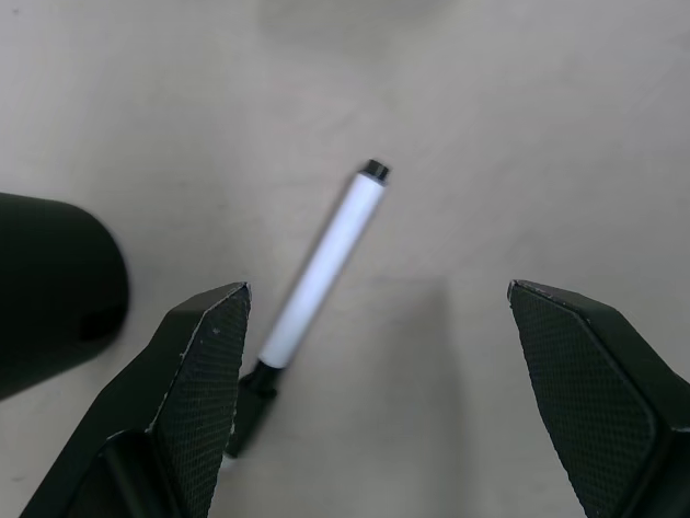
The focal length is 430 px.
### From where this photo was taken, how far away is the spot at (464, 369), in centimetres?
12.5

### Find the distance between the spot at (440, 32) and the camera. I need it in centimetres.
12.4

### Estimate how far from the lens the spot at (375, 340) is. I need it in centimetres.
12.9

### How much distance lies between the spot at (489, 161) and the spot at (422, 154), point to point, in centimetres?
1.9

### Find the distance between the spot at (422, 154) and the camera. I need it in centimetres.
12.6

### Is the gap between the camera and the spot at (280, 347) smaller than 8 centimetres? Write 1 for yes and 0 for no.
0

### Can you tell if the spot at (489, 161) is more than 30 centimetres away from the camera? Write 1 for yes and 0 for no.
0

